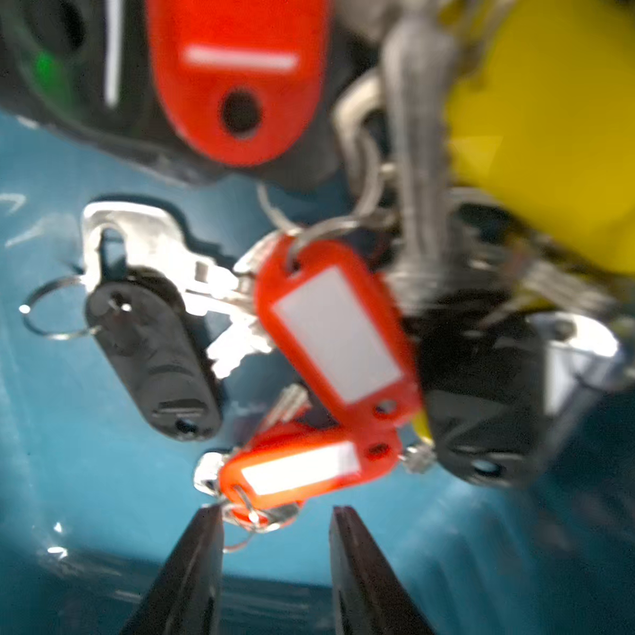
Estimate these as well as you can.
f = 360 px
In the plane at right angles to the fingers, the tool must move to align with the yellow tag at (590,137) by 4 cm to the right and 9 cm up.
Right now, the black tag at (156,357) is 5 cm from the gripper tips.
In the gripper's camera frame, the direction toward the lowest red-tag key at (299,466) is up.
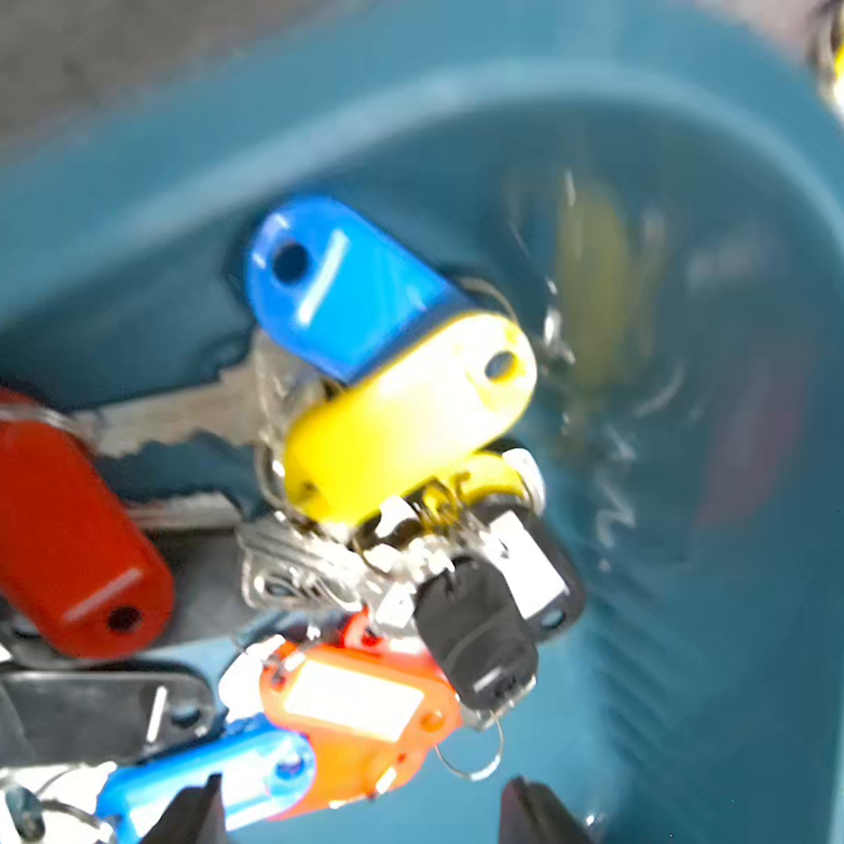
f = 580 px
Right now, the blue tag at (254,768) is 4 cm from the gripper tips.
